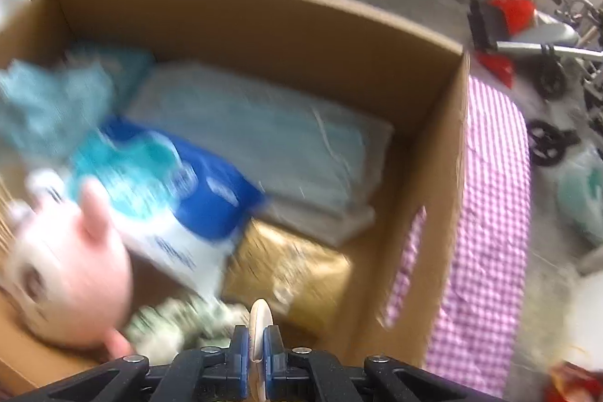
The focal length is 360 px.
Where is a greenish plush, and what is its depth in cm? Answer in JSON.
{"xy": [183, 319], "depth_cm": 20.1}
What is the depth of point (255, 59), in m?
0.257
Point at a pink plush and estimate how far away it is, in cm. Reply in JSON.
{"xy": [79, 267], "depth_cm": 17.5}
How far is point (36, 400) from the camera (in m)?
0.064
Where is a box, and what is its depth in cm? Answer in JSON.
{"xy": [250, 15], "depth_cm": 21.9}
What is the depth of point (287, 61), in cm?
24.8
